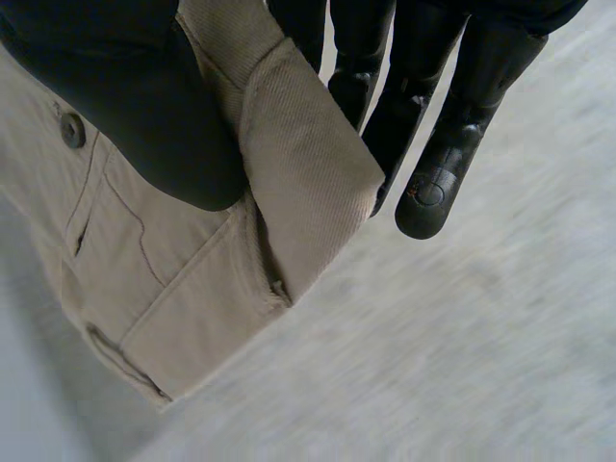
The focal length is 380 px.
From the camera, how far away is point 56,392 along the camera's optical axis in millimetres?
501

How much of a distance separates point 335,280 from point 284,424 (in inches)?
7.71

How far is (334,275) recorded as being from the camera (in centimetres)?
52.4

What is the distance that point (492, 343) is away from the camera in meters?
0.492

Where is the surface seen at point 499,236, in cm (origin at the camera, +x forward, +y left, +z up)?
(52.7, -27.1, -1.2)

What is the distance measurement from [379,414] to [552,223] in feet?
1.160

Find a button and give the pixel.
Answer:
(72, 130)

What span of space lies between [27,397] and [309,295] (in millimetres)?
375

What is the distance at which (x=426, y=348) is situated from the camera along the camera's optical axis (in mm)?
495

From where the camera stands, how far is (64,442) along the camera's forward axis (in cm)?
47.4

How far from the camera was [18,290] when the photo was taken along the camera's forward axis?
53.8 centimetres

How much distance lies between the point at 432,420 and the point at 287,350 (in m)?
0.202

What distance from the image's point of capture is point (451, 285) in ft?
1.685

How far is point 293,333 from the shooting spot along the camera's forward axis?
508 millimetres

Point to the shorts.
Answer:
(174, 279)

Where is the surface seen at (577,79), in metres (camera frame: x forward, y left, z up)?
(0.579, -0.421, 0.229)
